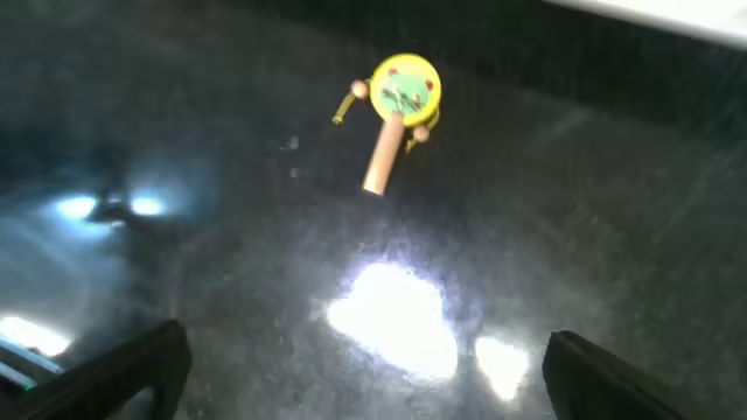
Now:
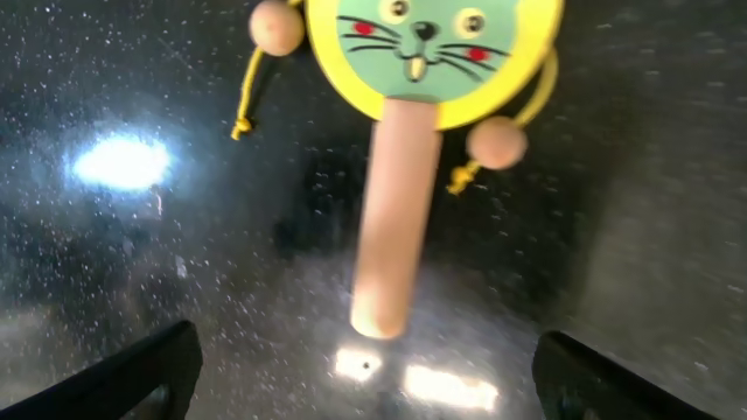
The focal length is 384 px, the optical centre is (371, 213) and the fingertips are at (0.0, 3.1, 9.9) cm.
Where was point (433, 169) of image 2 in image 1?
[400, 136]
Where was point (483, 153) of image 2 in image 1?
[416, 133]
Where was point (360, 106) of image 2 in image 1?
[381, 115]
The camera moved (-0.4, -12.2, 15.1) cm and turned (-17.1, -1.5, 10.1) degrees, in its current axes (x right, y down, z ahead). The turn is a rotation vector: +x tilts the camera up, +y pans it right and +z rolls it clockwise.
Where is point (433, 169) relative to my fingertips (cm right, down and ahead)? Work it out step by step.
In image 1: (400, 136)
Lens distortion: small
Corrected for the turn = (400, 136) rotated by (17.1, 1.5, -10.1) degrees = (388, 0)
Parallax in y = 0 - 169 = -169 px
Pixels from centre = 0 - 213 = -213 px
Depth = (focal length * move down - pixels from centre * move ahead) / parallax = (384 * (-12.2) - (-213) * 15.1) / (-169) = (-4684.8 - (-3216.3)) / (-169) = -1468.5 / (-169) = 8.7 cm
Right of the camera = (x - centre x) * depth / focal length = (433 - 371) * 8.7 / 384 = 1.4 cm
Down from the camera = (y - centre y) * depth / focal length = (169 - 213) * 8.7 / 384 = -1.0 cm
Offset = (right, down, depth) - fingertips = (1.4, -1.0, 8.7) - (0.0, 3.1, 9.9) = (1.4, -4.1, -1.2) cm
Between the fingers? no
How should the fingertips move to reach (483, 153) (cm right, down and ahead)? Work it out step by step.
In image 1: (416, 133)
Lens distortion: small
Corrected for the turn = (416, 133) rotated by (17.1, 1.5, -10.1) degrees = (405, -7)
Parallax in y = -7 - 153 = -160 px
Pixels from centre = -7 - 213 = -220 px
Depth = (focal length * move down - pixels from centre * move ahead) / parallax = (384 * (-12.2) - (-220) * 15.1) / (-160) = (-4684.8 - (-3322)) / (-160) = -1362.8 / (-160) = 8.5 cm
Right of the camera = (x - centre x) * depth / focal length = (483 - 371) * 8.5 / 384 = 2.5 cm
Down from the camera = (y - centre y) * depth / focal length = (153 - 213) * 8.5 / 384 = -1.3 cm
Offset = (right, down, depth) - fingertips = (2.5, -1.3, 8.5) - (0.0, 3.1, 9.9) = (2.5, -4.4, -1.4) cm
Between the fingers? no
